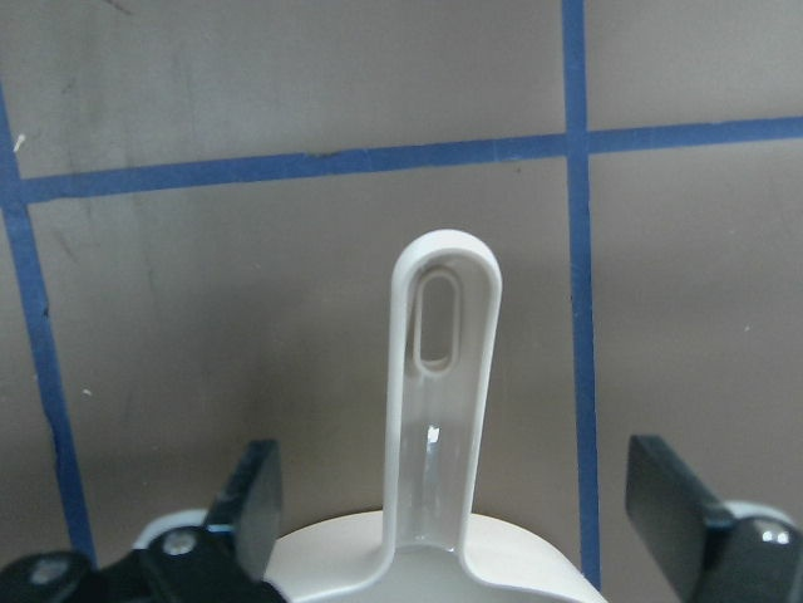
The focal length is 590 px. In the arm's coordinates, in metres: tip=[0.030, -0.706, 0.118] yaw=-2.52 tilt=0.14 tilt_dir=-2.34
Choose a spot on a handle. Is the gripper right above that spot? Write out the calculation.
Handle: pixel (447, 279)
Where the gripper would land: (410, 344)
Gap right in the picture ≈ 0.017 m
Gap up in the picture ≈ 0.029 m
Picture right, in the arm's axes = (cos(yaw), sin(yaw)) = (cos(-2.52), sin(-2.52)) = (-0.813, -0.582)
Picture up, in the arm's axes = (-sin(yaw), cos(yaw)) = (0.582, -0.813)
Move = gap right × picture right + gap up × picture up = 0.017 × (-0.813, -0.582) + 0.029 × (0.582, -0.813) = (0.003, -0.033) m
Goal = tip + move = (0.030, -0.706) + (0.003, -0.033) = (0.033, -0.739) m
Distance to move = √(0.003² + (-0.033)²) = 0.033 m
Lined up (within 0.02 m)? 0.033 ≥ 0.02, so no
